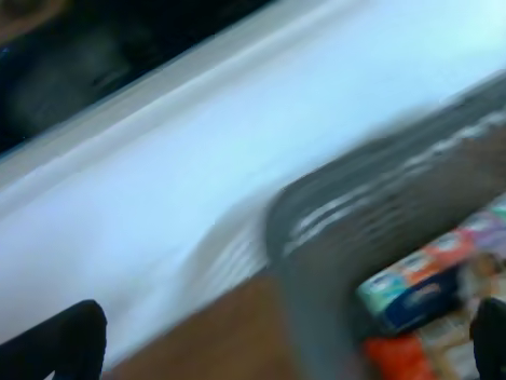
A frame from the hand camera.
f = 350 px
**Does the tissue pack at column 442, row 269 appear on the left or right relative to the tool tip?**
right

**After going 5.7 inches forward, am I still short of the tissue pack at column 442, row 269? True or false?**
true

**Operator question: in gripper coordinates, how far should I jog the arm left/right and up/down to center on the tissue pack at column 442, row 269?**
7.5 inches to the right; 9.0 inches down

